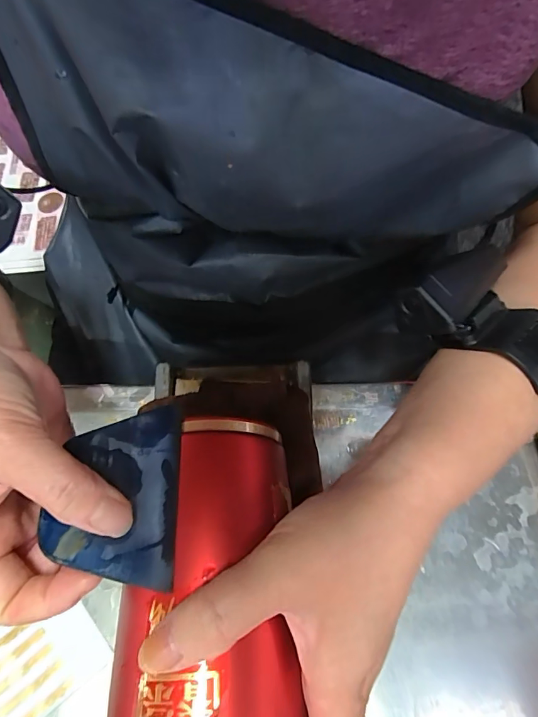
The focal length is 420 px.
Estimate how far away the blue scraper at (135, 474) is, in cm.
18.8
